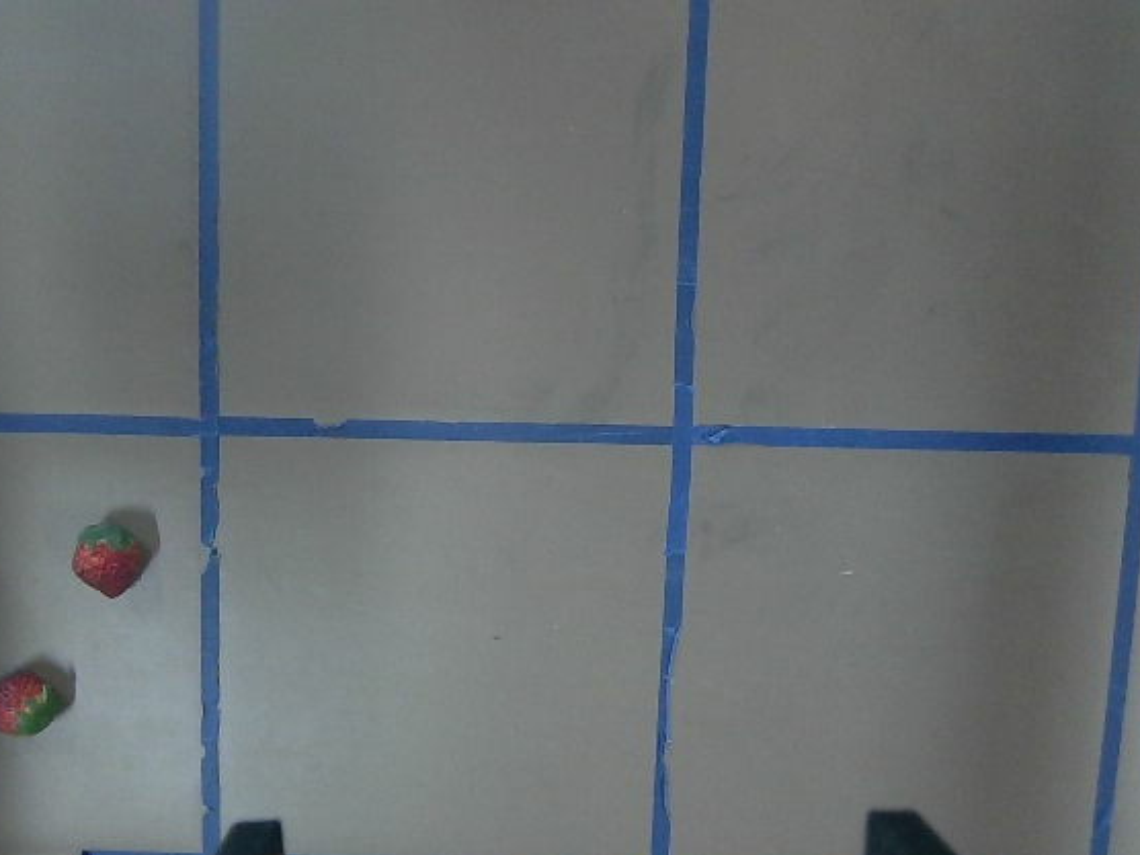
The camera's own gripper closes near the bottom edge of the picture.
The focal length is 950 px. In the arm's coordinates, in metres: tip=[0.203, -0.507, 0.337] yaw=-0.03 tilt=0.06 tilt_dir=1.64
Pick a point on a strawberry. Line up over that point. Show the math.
Strawberry: pixel (109, 562)
Where the gripper would land: (531, 577)
Error right in the image ≈ -0.209 m
Error up in the image ≈ 0.015 m
Image right, in the arm's axes = (cos(yaw), sin(yaw)) = (cos(-0.03), sin(-0.03)) = (1.000, -0.030)
Image up, in the arm's axes = (-sin(yaw), cos(yaw)) = (0.030, 1.000)
Move = error right × image right + error up × image up = -0.209 × (1.000, -0.030) + 0.015 × (0.030, 1.000) = (-0.209, 0.021) m
New position = tip + move = (0.203, -0.507) + (-0.209, 0.021) = (-0.006, -0.486) m
Length of the move = √((-0.209)² + 0.021²) = 0.210 m
Lined up already (within 0.02 m)? 0.210 ≥ 0.02, so no
